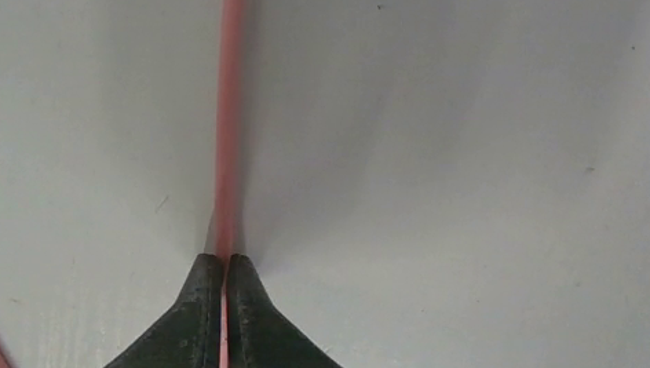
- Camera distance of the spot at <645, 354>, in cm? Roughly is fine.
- 15 centimetres
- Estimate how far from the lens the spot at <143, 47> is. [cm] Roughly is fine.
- 13 centimetres
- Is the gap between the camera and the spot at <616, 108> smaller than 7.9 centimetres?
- No
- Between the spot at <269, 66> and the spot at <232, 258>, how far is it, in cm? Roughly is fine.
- 5 centimetres
